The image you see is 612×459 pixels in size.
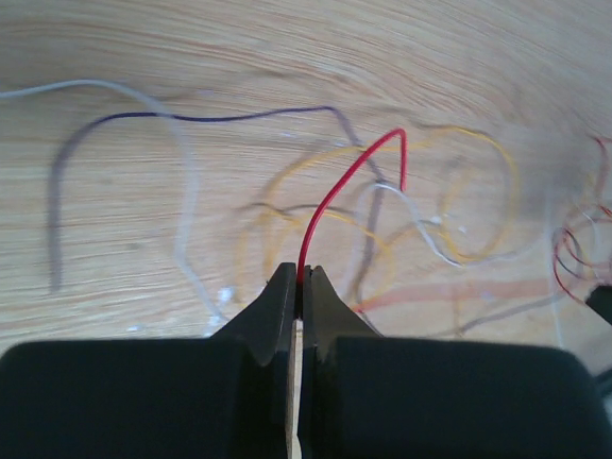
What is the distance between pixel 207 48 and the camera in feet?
0.662

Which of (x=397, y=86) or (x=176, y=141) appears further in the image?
(x=397, y=86)

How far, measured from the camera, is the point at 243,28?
210 mm

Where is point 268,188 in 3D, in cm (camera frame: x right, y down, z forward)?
(-2.2, -2.3, 23.9)

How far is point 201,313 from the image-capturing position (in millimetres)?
233

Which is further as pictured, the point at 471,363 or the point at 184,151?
the point at 184,151

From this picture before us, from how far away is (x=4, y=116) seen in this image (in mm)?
164

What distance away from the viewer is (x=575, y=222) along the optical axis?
462mm

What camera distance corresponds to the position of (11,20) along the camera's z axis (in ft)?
0.519

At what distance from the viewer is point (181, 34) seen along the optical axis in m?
0.194

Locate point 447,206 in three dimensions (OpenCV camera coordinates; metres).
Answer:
(0.113, -0.018, 0.333)

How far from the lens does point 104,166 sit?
0.618 ft

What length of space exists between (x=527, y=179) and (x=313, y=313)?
1.195 feet

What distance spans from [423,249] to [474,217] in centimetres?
6.4

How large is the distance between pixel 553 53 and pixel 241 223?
323 mm

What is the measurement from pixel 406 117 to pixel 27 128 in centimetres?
22.2

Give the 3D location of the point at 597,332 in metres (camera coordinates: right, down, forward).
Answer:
(0.401, 0.141, 0.574)

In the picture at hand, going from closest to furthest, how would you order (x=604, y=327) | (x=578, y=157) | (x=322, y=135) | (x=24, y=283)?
(x=24, y=283) → (x=322, y=135) → (x=578, y=157) → (x=604, y=327)

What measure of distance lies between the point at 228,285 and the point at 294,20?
151 millimetres

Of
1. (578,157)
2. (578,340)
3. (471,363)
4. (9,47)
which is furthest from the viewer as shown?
(578,340)

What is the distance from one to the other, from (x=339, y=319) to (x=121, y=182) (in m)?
0.145

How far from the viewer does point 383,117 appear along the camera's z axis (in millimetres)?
275
